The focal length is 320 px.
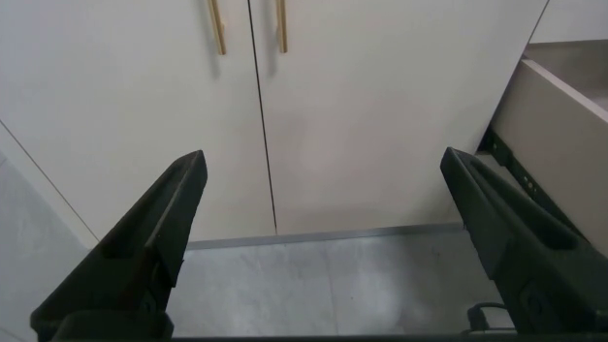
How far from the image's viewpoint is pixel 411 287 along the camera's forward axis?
80.1cm

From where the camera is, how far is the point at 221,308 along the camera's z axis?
770 millimetres

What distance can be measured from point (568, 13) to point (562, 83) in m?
0.102

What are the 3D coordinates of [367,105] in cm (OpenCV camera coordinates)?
(10.6, -11.2, 53.2)

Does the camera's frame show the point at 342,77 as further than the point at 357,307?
No

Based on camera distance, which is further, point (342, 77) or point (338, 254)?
point (338, 254)

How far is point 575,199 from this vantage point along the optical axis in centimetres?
44.6

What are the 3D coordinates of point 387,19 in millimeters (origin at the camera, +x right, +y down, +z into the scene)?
(116, -210, 436)

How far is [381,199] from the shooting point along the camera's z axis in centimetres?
71.3

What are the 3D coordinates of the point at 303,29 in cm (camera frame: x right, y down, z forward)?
(-0.1, -19.6, 43.6)

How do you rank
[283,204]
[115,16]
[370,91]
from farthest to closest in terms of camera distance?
[283,204] > [370,91] > [115,16]

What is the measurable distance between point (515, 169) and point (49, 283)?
0.914 m

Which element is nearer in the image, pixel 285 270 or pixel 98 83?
pixel 98 83

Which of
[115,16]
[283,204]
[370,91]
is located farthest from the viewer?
[283,204]

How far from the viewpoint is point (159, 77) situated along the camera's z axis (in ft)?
1.520

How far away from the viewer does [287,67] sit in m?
0.473

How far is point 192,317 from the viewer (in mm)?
756

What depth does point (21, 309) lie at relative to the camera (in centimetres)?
55.6

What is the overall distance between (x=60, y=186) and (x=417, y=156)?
2.270 feet

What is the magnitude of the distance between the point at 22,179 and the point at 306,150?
52.4 centimetres

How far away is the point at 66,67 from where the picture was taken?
1.436ft

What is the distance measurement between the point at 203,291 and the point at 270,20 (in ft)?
2.189

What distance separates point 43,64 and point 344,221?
2.059 feet
